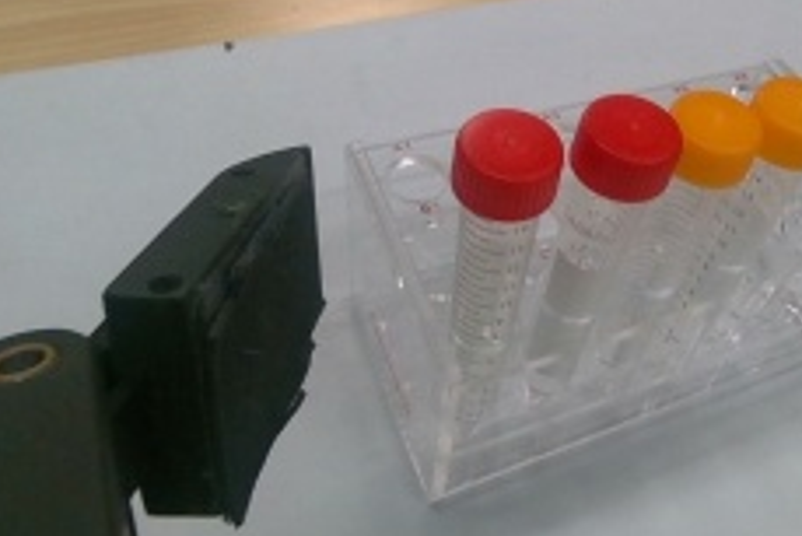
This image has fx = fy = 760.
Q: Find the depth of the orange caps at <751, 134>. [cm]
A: about 16.3 cm
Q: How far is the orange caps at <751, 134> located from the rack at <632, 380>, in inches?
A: about 4.0 in
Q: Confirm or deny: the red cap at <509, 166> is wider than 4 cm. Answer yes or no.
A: no
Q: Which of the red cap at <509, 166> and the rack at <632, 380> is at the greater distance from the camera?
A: the rack
